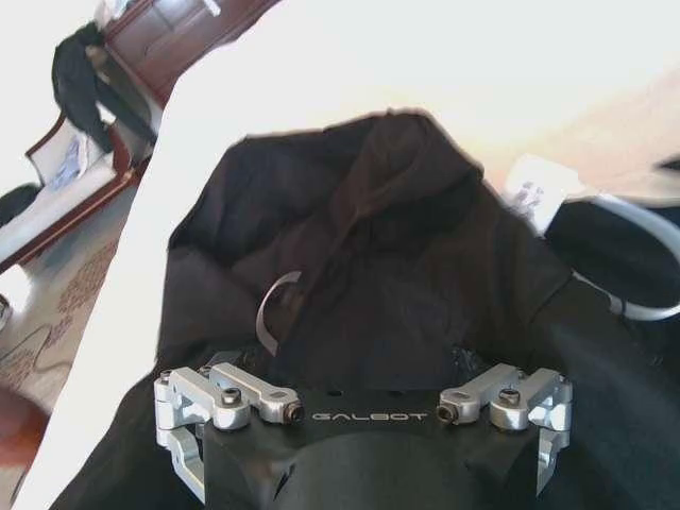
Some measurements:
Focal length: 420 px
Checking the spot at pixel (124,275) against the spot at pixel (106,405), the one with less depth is the spot at pixel (106,405).
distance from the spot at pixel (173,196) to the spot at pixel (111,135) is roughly 228.6 cm
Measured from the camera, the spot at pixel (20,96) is 295.8 cm away.
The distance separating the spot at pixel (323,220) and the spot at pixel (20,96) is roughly 364.3 cm.
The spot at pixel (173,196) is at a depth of 63.6 cm.
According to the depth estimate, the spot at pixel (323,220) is 33.2 cm from the camera.
